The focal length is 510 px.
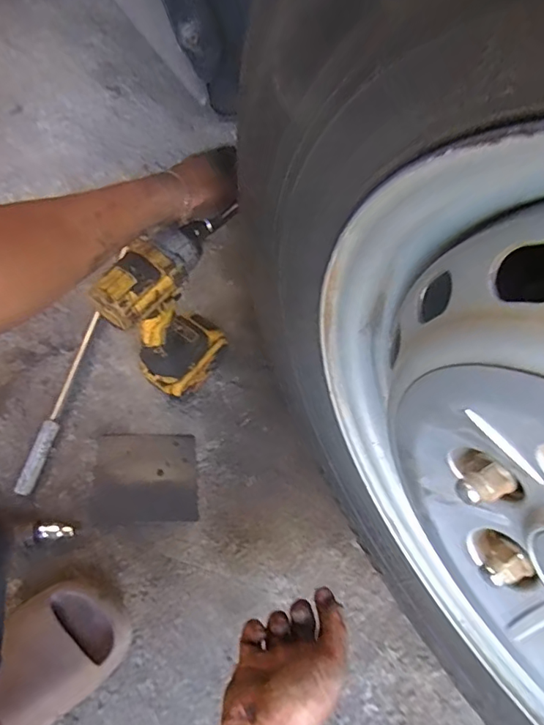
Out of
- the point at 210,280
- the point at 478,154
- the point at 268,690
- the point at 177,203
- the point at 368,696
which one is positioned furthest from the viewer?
the point at 210,280

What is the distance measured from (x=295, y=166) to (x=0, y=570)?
0.27 metres

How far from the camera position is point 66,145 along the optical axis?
953 millimetres

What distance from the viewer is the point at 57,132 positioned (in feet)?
3.10

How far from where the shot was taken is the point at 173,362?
648 millimetres

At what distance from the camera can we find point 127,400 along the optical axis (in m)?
0.71

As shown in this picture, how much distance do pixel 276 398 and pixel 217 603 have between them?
26.8 cm

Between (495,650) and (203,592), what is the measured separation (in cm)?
33.6

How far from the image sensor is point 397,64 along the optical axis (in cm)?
17.2

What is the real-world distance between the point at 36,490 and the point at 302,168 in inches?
22.53

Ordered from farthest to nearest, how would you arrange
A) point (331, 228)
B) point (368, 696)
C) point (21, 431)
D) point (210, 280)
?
1. point (210, 280)
2. point (21, 431)
3. point (368, 696)
4. point (331, 228)

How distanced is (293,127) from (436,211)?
0.08 metres

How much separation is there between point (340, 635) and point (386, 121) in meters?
0.38

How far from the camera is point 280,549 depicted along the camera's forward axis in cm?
63.9

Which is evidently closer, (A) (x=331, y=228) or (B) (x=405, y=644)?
(A) (x=331, y=228)

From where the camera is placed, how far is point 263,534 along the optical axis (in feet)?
2.12

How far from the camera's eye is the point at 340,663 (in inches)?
15.32

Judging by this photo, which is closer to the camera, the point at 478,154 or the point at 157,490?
the point at 478,154

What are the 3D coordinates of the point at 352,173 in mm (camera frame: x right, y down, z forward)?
(38, -88, 239)

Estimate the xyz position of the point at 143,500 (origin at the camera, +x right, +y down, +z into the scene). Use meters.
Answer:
(-0.166, 0.179, 0.656)

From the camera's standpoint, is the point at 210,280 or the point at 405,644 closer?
the point at 405,644

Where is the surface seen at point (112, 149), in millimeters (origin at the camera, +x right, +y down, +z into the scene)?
(-302, -402, 963)

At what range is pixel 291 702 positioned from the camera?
1.199 feet
